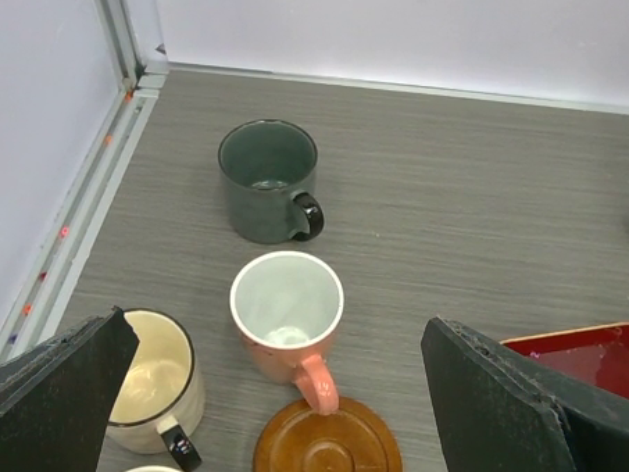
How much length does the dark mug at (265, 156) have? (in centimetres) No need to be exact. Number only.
12

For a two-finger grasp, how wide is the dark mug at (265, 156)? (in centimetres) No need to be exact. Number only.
8

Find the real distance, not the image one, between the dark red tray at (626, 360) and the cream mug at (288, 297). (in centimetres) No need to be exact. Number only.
30

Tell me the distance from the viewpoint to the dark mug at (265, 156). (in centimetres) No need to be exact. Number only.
54

